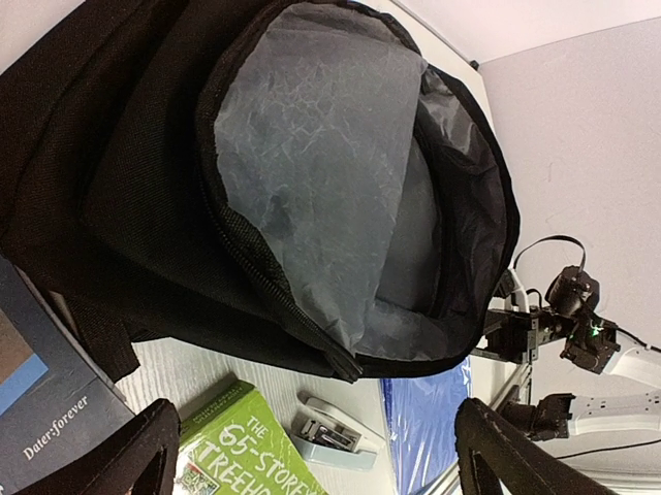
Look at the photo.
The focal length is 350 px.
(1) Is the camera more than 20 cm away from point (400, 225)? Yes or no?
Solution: yes
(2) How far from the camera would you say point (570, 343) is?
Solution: About 40.1 cm.
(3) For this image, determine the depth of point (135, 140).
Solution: Estimated at 12.6 cm.
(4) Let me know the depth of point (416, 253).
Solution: About 36.5 cm from the camera.
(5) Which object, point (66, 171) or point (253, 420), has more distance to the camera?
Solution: Point (253, 420), by depth.
